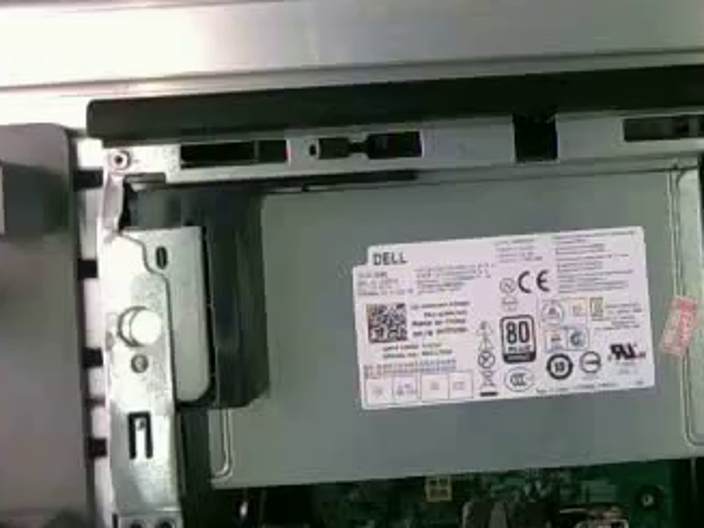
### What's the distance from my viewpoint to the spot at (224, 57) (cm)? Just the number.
38.5

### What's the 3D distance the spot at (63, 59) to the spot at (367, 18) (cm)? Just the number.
13.7

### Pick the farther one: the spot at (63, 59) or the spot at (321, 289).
spot at (63, 59)

